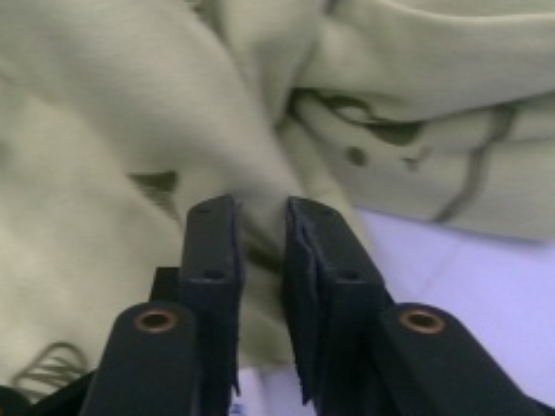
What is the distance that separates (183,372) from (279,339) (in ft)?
0.171

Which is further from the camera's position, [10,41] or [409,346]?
[10,41]

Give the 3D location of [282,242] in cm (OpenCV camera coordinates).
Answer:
(0.1, 0.8, 11.8)

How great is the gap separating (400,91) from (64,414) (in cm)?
10.8

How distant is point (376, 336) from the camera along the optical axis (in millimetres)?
73

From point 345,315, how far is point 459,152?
0.075 metres

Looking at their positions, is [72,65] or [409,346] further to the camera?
[72,65]

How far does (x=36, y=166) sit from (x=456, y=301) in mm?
114

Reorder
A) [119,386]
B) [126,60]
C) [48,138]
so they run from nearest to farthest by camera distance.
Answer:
[119,386], [126,60], [48,138]

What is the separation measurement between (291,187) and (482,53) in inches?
1.84

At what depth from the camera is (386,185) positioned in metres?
0.140

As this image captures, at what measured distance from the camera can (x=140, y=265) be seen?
4.49 inches

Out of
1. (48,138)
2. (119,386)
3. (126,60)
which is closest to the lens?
(119,386)

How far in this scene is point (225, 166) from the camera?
0.360 ft

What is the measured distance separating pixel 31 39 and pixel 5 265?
0.168 feet

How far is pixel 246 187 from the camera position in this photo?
0.371ft

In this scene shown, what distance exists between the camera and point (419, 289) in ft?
0.458

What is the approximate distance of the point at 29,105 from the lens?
0.130 metres

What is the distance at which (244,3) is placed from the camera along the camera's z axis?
0.382 ft

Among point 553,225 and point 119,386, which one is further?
point 553,225

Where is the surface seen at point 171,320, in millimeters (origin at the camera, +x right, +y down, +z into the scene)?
(-15, 16, 70)

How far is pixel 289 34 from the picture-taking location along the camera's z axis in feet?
0.391

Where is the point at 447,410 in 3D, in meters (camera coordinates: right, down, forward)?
(0.018, 0.022, 0.057)
